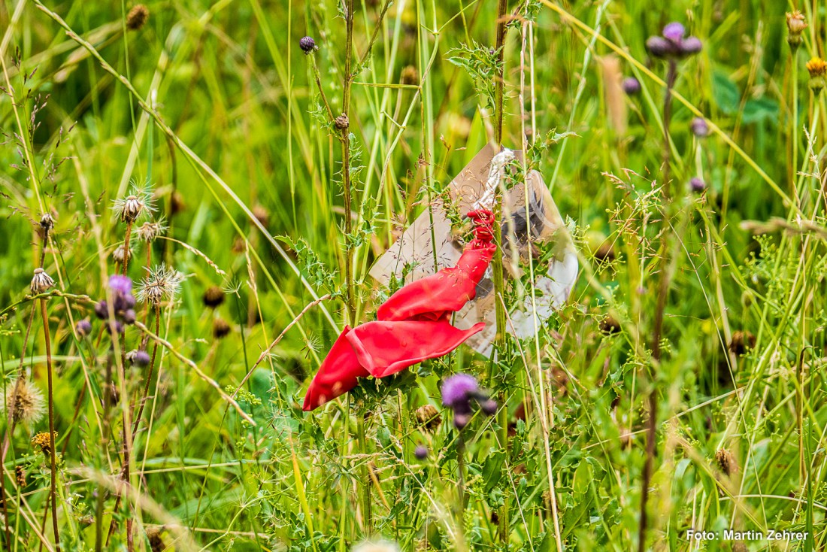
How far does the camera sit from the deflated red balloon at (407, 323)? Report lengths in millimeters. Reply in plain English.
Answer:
About 825 millimeters from the camera.
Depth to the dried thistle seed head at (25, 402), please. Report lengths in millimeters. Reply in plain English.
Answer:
974 millimeters or so.
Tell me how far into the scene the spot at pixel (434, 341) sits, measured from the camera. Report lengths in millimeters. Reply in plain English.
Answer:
It's about 821 millimeters away.
